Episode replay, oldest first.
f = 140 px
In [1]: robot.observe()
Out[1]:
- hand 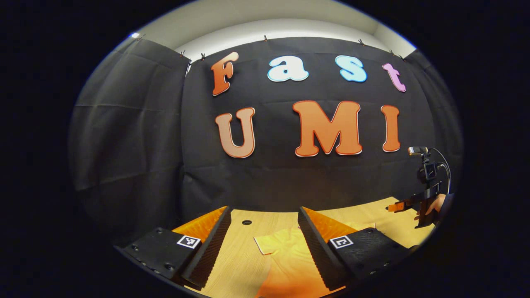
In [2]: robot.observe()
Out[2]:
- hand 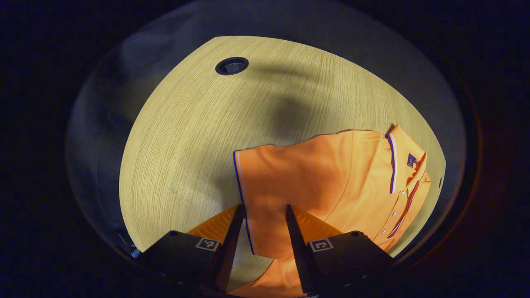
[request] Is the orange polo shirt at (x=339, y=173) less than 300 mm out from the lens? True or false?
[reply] True.
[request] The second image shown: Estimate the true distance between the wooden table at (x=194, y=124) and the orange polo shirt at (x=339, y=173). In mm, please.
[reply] 204
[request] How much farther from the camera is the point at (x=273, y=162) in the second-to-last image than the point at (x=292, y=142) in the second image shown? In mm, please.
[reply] 569
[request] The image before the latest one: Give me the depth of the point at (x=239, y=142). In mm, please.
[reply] 758
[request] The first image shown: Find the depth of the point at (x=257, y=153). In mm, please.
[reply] 733
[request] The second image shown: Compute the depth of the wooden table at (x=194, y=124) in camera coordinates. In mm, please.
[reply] 163
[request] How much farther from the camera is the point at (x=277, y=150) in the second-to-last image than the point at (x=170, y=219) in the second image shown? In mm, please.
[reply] 568
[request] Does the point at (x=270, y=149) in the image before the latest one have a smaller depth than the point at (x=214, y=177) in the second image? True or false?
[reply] False.
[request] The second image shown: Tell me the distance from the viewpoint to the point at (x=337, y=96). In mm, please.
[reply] 162
